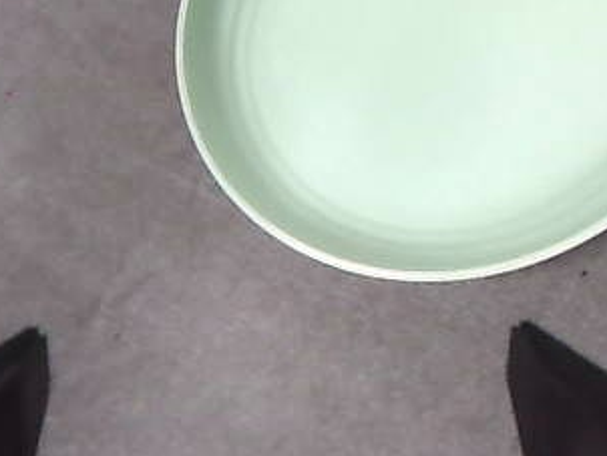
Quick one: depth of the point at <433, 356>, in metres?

I'd estimate 0.32 metres.

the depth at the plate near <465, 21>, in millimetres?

Close to 340 millimetres.

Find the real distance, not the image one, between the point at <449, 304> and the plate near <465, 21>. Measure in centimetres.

My estimate is 11 centimetres.

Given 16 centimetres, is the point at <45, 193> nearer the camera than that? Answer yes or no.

No

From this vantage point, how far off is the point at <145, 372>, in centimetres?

Depth: 35 centimetres.

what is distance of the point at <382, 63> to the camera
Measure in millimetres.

Looks like 345 millimetres.

